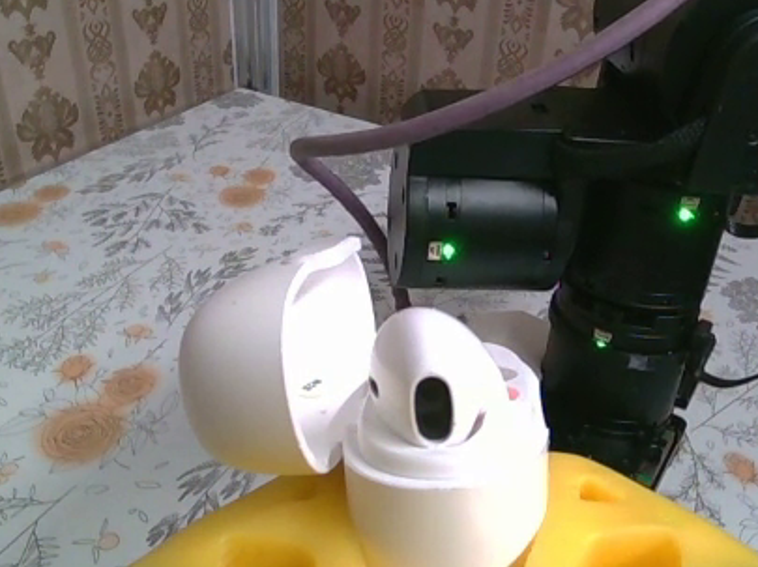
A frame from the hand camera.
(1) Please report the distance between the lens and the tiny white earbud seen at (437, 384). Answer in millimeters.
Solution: approx. 67mm
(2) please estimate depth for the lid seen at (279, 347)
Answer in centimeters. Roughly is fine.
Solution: approx. 7cm
